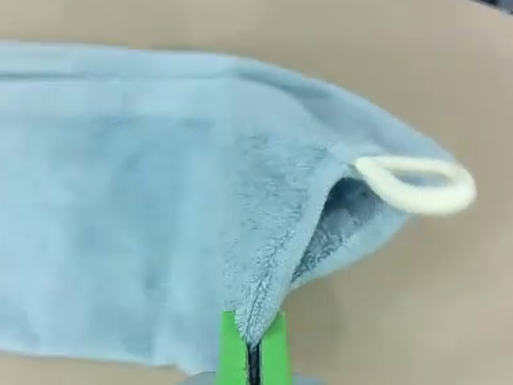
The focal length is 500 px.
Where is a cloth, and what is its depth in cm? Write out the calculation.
Pixel: (89, 230)
Edges: (168, 365), (190, 54)
Size in pixels = √((190 − 168)² + (365 − 54)²) = 312 px
True size ≈ 18.4 cm
Distance from the camera = focal length × true size / size in pixels = 500 × 18.4 / 312 = 29.5 cm
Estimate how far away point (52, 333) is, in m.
0.285
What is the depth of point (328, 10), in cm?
27.2
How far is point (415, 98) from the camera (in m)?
0.285
